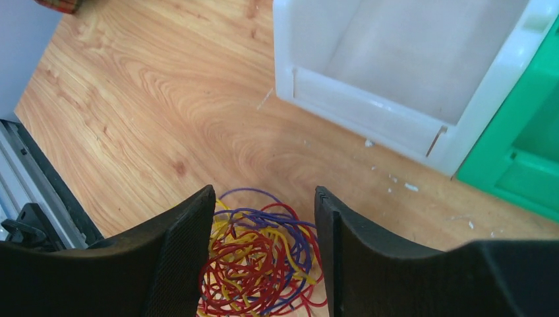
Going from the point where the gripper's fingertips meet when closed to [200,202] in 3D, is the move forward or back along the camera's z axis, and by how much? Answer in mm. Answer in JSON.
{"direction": "back", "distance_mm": 32}

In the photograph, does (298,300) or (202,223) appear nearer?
(202,223)

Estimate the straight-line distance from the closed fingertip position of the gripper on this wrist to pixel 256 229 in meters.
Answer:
0.073

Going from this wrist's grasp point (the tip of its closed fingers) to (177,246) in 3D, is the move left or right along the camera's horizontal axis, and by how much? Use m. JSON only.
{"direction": "left", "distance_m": 0.026}

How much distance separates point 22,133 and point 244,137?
1.345ft

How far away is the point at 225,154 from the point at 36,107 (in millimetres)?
347

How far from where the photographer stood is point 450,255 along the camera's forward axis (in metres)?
0.040

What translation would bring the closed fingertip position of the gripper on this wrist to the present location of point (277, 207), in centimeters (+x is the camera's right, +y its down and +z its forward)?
(0.6, 2.0, 7.1)

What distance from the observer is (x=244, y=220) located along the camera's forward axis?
0.228m

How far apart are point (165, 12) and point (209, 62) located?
0.102 metres

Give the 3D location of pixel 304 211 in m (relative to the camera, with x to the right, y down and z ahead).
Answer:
(0.020, 0.040, 0.211)

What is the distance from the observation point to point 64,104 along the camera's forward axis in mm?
375

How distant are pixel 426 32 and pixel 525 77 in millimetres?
106

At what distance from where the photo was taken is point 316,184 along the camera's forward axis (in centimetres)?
21.0

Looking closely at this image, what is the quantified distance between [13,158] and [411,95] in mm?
527

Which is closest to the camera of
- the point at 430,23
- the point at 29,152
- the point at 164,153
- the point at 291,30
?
the point at 291,30

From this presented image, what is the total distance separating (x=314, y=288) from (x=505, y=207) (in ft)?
0.421

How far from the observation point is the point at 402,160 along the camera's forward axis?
18.8cm

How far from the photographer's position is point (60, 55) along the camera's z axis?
0.400 metres

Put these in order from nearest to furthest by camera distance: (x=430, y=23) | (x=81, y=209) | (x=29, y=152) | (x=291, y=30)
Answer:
(x=291, y=30) < (x=430, y=23) < (x=81, y=209) < (x=29, y=152)

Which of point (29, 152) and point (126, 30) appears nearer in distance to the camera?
point (126, 30)

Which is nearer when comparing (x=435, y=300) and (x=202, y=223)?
(x=435, y=300)

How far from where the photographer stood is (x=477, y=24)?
180 millimetres

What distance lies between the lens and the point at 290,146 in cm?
22.4

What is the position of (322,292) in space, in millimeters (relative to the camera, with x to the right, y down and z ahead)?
(31, 94, 195)

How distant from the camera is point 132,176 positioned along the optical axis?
295 mm

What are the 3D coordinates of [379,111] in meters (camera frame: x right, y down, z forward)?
(0.057, -0.025, 0.157)
